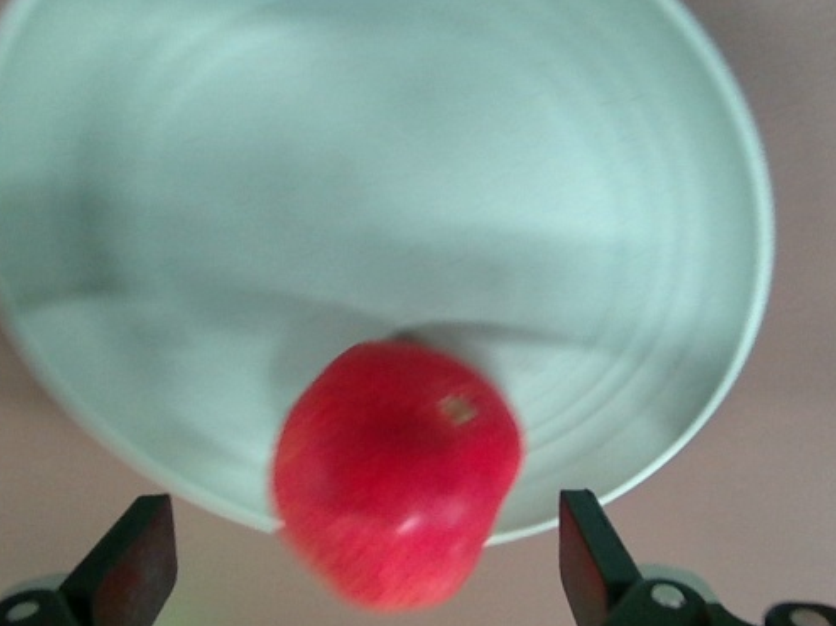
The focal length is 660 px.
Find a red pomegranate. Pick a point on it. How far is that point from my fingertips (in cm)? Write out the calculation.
Where the fingertips would meet: at (368, 507), depth ~ 16.4 cm
Red pomegranate: at (396, 473), depth ~ 16.1 cm
Forward = object depth - fingertip depth = 16.1 - 16.4 = -0.3 cm
Right of the fingertips ~ 0.7 cm
Down from the fingertips ~ -0.9 cm
Total distance = sqrt(forward**2 + right**2 + down**2) = sqrt((-0.3)**2 + 0.7**2 + (-0.9)**2) = 1.2 cm
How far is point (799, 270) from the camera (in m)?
0.195
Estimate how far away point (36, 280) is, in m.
0.210
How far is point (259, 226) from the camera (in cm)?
20.4
